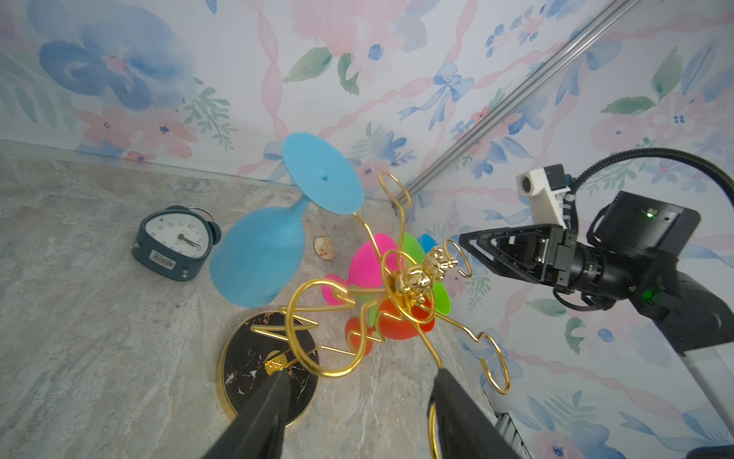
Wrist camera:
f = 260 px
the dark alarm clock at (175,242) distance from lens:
34 cm
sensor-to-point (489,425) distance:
7 cm
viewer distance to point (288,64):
42 cm
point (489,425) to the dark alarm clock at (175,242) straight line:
40 cm
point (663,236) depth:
29 cm
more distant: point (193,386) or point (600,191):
Point (600,191)
